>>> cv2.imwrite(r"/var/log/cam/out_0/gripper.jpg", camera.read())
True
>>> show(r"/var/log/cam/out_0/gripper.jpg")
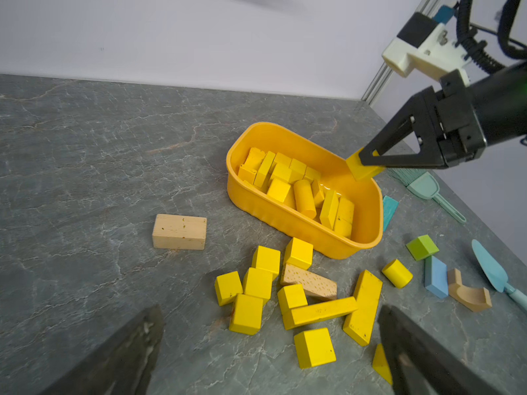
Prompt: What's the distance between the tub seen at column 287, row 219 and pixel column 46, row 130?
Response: about 377 millimeters

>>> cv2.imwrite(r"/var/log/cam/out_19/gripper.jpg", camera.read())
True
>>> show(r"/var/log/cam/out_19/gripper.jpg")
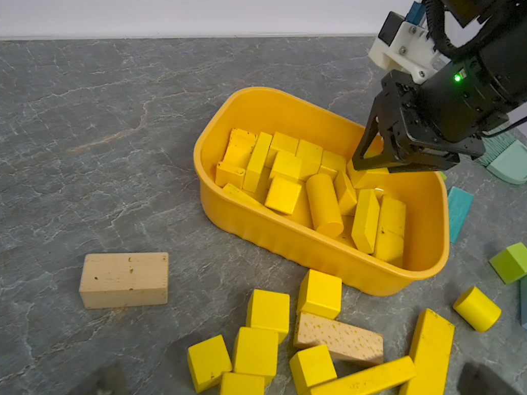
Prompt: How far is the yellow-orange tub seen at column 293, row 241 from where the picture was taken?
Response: about 294 millimeters

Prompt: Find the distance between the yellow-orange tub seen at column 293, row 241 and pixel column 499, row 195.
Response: about 355 millimeters

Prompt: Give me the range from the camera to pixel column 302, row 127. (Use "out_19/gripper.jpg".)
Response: about 396 millimeters

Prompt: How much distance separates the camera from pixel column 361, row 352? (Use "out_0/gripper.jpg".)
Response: about 273 millimeters

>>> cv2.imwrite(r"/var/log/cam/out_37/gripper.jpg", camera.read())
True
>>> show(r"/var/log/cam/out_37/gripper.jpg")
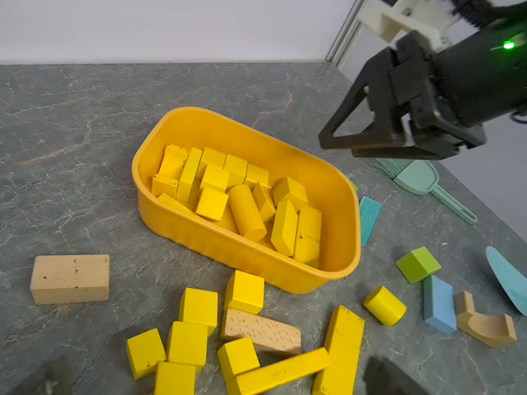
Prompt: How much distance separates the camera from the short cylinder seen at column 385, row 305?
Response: about 342 millimeters

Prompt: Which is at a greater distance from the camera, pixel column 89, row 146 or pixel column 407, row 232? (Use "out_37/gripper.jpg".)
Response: pixel column 407, row 232

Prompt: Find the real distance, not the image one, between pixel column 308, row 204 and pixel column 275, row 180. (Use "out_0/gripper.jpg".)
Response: about 65 millimeters

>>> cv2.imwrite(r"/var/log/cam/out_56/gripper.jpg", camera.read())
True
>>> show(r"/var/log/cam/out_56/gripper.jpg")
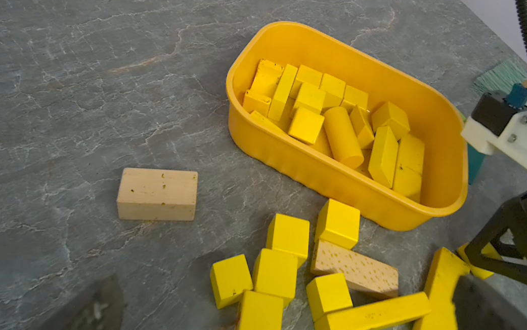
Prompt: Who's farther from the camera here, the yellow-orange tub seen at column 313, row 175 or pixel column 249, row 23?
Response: pixel column 249, row 23

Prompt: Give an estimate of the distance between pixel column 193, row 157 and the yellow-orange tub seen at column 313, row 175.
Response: about 118 millimeters

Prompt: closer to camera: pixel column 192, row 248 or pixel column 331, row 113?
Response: pixel column 192, row 248

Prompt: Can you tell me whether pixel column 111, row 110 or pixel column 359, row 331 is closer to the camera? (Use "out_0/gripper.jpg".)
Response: pixel column 359, row 331

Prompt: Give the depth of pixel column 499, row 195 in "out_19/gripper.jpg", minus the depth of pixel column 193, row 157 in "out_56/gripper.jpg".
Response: 126 millimeters

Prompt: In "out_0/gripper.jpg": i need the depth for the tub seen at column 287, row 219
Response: about 303 millimeters

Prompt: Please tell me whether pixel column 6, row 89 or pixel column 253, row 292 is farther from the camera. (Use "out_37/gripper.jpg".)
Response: pixel column 6, row 89

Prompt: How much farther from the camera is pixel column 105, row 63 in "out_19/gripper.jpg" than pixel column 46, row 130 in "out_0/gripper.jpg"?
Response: 123 millimeters

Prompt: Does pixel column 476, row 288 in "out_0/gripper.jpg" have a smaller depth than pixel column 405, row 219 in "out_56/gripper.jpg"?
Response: no

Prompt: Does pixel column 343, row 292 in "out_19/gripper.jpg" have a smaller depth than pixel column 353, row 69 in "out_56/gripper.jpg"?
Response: yes

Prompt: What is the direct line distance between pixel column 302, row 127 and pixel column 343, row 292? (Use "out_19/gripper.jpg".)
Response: about 178 millimeters

